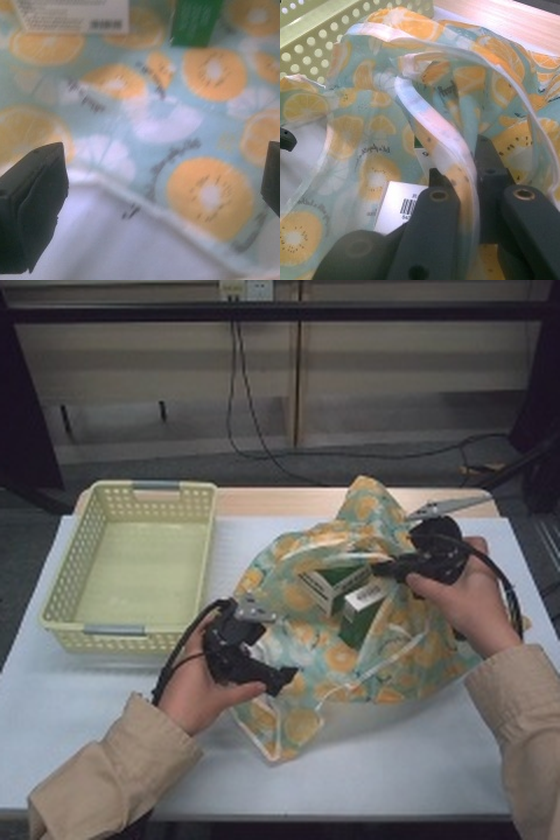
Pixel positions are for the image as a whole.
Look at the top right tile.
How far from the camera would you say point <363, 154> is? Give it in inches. 10.1 inches
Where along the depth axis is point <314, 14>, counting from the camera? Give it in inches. 17.3 inches
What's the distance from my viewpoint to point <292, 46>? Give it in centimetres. 26.4 centimetres
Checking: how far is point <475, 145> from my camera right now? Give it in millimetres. 106 millimetres
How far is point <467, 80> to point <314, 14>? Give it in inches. 16.4 inches
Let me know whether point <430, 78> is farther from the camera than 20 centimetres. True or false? false
